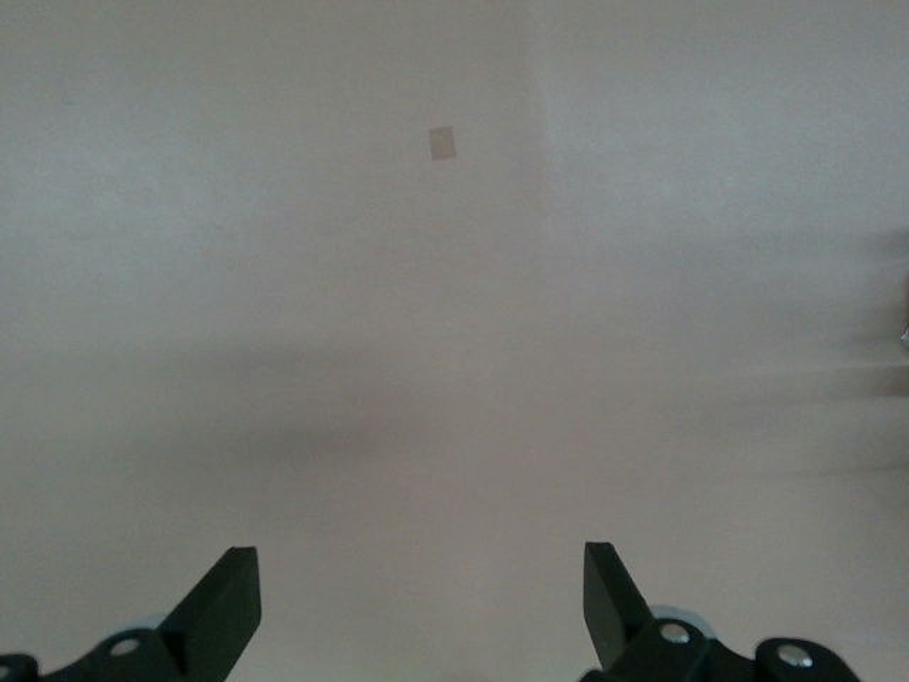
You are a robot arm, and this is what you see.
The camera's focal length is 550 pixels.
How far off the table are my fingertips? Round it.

I'd estimate 0.42 m.

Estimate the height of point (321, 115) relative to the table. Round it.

It's 0.00 m up.

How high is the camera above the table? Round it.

The camera is at 0.57 m.

